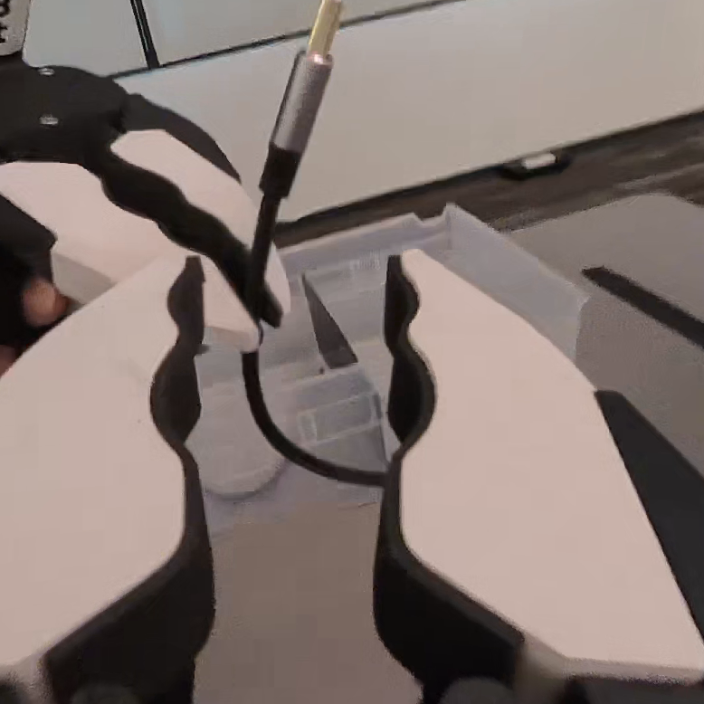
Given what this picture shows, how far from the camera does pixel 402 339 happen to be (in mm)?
104

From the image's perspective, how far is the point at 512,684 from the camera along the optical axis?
6.8 cm

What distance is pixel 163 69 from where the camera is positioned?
8.711ft

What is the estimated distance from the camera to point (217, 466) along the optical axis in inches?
17.70

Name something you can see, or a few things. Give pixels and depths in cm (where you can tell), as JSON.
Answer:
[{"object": "cable", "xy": [263, 413]}, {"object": "plug", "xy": [301, 91], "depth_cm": 14.1}, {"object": "clear plastic box", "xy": [485, 261]}]

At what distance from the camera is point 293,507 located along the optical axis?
1.604 feet

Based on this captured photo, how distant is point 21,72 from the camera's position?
23.7 cm
